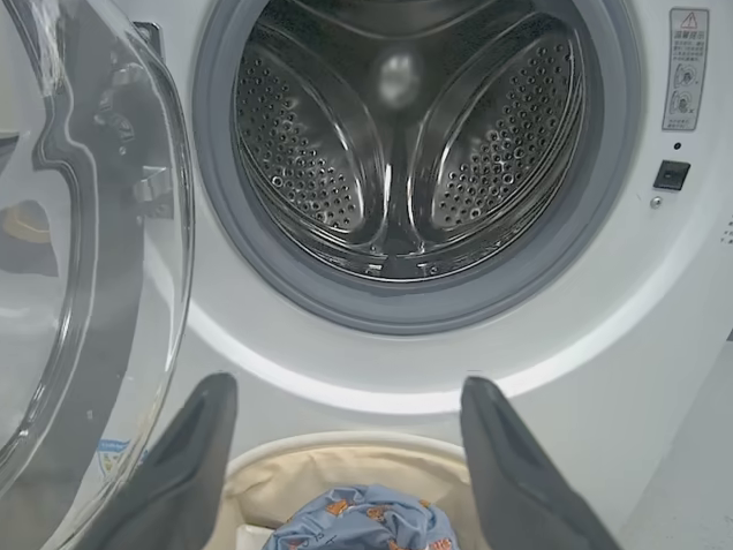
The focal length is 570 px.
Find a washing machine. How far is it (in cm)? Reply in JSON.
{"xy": [365, 168], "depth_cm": 74.1}
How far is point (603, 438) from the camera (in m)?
0.557
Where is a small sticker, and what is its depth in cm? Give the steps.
Location: (688, 19)
Endpoints: (682, 130), (690, 9)
Span in pixels = √((690 - 682)² + (130 - 9)²) = 121 px
True span ≈ 8.0 cm
Distance = focal length × true span / span in pixels = 570 × 8.0 / 121 = 37.7 cm
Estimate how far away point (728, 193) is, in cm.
42.0
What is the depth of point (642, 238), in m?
0.459
